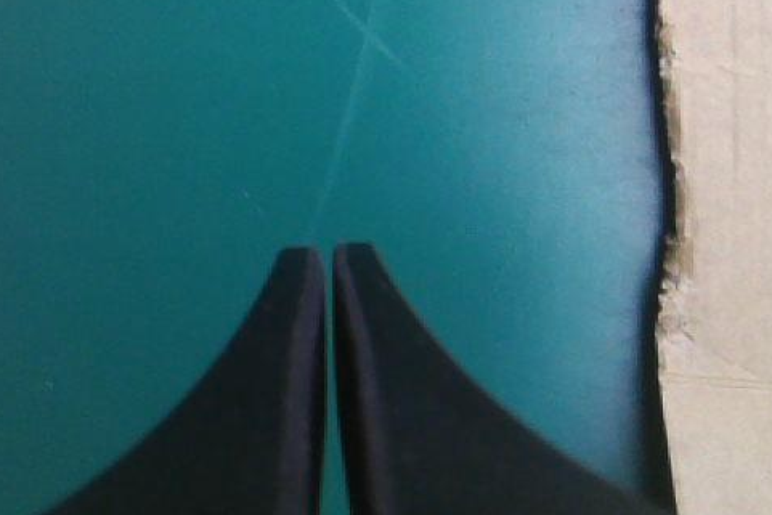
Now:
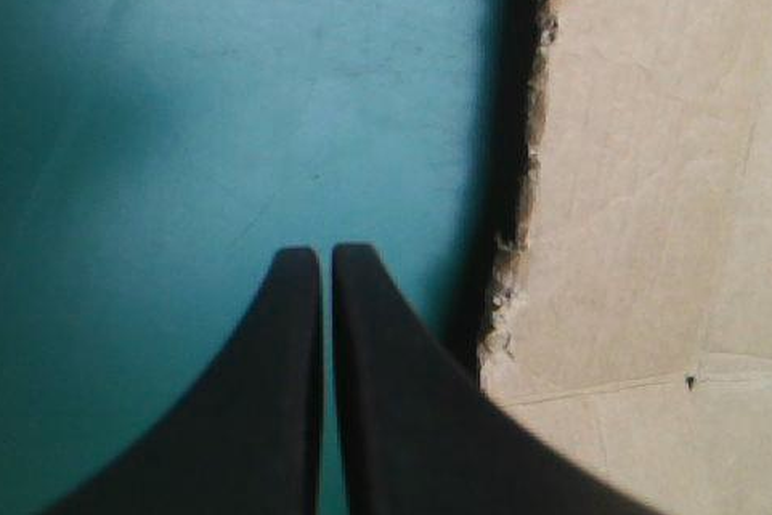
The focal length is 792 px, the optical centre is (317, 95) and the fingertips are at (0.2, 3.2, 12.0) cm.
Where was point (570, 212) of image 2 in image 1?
[730, 209]
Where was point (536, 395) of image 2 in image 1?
[727, 379]
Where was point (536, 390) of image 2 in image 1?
[726, 374]
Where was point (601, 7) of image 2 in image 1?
[720, 33]
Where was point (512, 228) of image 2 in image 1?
[674, 225]
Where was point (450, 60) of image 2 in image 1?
[602, 98]
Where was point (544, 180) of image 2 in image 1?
[692, 180]
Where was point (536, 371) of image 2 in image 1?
[723, 355]
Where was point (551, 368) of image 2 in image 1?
[741, 354]
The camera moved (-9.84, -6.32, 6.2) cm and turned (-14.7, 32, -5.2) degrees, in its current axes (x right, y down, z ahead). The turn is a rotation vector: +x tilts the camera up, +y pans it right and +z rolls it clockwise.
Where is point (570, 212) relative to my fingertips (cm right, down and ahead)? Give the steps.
Same point in image 1: (730, 209)
Lens distortion: small
With the camera's turn undone = (730, 209) rotated by (14.7, -32, 5.2) degrees = (251, 12)
Disparity in x = 251 - 570 = -319 px
Pixels from centre = 251 - 317 = -66 px
Depth = (focal length * move right - pixels from centre * move ahead) / disparity = (792 * (-9.84) - (-66) * 6.2) / (-319) = (-7793.28 - (-409.2)) / (-319) = -7384.08 / (-319) = 23.1 cm
Right of the camera = (x - centre x) * depth / focal length = (570 - 317) * 23.1 / 792 = 7.4 cm
Down from the camera = (y - centre y) * depth / focal length = (212 - 95) * 23.1 / 792 = 3.4 cm
From the fingertips = (right, down, depth) - fingertips = (7.4, 3.4, 23.1) - (0.2, 3.2, 12.0) = (7.2, 0.2, 11.1) cm
Between the fingers? no
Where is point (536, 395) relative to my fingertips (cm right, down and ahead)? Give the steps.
Same point in image 1: (727, 379)
Lens distortion: small
With the camera's turn undone = (727, 379) rotated by (14.7, -32, 5.2) degrees = (229, 155)
Disparity in x = 229 - 536 = -307 px
Pixels from centre = 229 - 317 = -88 px
Depth = (focal length * move right - pixels from centre * move ahead) / disparity = (792 * (-9.84) - (-88) * 6.2) / (-307) = (-7793.28 - (-545.6)) / (-307) = -7247.68 / (-307) = 23.6 cm
Right of the camera = (x - centre x) * depth / focal length = (536 - 317) * 23.6 / 792 = 6.5 cm
Down from the camera = (y - centre y) * depth / focal length = (395 - 95) * 23.6 / 792 = 8.9 cm
From the fingertips = (right, down, depth) - fingertips = (6.5, 8.9, 23.6) - (0.2, 3.2, 12.0) = (6.3, 5.7, 11.6) cm
Between the fingers? no
